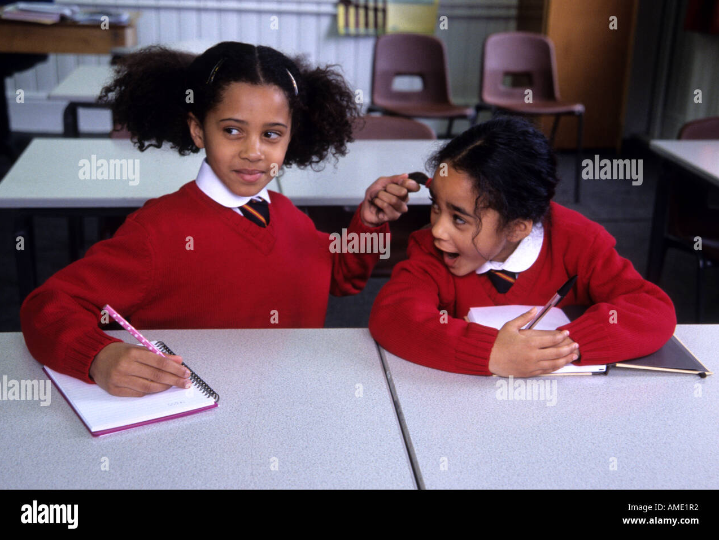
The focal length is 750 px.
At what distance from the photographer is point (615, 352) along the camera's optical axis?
3.75 feet

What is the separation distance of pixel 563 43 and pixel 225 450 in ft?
14.7

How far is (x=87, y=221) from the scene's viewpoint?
378 centimetres

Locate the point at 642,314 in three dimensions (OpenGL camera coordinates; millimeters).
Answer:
(451, -71, -1195)

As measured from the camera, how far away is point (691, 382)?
113 centimetres

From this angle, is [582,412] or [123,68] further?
[123,68]

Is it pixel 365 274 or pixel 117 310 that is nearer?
pixel 117 310

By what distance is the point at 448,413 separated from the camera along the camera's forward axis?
3.39 ft

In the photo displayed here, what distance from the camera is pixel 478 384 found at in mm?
1113

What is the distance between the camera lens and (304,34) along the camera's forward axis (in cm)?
515

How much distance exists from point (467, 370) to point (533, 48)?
3.75m

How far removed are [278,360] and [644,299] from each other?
0.61 m

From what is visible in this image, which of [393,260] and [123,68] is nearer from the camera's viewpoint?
[123,68]

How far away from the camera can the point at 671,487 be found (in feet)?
2.89

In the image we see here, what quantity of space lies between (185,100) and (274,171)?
0.82 feet

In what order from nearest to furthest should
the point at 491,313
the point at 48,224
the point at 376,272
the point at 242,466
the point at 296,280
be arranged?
the point at 242,466, the point at 491,313, the point at 296,280, the point at 376,272, the point at 48,224

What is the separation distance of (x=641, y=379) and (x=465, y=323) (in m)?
0.28

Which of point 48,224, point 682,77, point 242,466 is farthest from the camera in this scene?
point 682,77

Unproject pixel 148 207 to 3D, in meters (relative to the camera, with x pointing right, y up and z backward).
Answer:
(-0.39, 0.12, -1.40)

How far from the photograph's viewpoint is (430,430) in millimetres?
992

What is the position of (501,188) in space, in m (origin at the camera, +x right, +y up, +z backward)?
(0.24, 0.14, -1.25)

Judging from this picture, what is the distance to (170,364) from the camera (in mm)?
1024

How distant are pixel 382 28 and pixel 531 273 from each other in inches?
161
